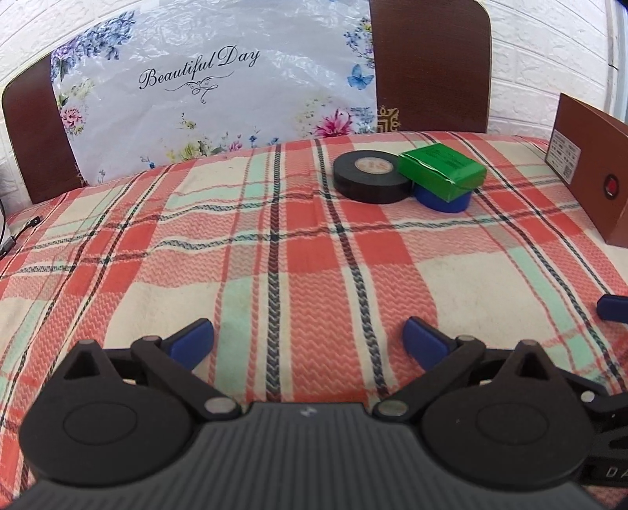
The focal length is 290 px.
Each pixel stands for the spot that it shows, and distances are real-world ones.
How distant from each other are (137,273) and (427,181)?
230mm

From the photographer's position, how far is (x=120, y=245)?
213 mm

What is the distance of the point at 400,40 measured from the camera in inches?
11.85

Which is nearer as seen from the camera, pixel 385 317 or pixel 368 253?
pixel 385 317

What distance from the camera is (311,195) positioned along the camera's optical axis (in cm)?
24.2

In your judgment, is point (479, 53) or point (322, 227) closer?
point (322, 227)

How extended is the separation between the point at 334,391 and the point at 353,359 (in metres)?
0.019

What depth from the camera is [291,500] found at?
0.116 ft

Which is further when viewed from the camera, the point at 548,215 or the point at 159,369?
the point at 548,215

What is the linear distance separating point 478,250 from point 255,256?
154mm

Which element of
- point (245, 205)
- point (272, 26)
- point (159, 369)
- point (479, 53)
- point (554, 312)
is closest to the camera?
point (159, 369)

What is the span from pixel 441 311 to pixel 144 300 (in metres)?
0.176

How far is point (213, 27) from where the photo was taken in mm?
270

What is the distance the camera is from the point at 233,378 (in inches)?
4.90

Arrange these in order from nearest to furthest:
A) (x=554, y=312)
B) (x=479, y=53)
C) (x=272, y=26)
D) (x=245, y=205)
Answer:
(x=554, y=312) < (x=245, y=205) < (x=272, y=26) < (x=479, y=53)

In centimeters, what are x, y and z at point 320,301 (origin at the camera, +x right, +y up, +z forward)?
(0.8, -2.6, 15.6)

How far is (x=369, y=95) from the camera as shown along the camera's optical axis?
35.0 cm

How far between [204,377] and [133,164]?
1.227 ft

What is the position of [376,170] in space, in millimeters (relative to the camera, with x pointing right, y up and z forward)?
(61, 72, 243)

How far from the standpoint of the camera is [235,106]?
34.2cm

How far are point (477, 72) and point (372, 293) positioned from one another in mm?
407

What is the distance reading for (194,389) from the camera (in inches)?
2.56

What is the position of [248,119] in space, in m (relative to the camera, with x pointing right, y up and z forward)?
(-0.076, 0.176, 0.355)
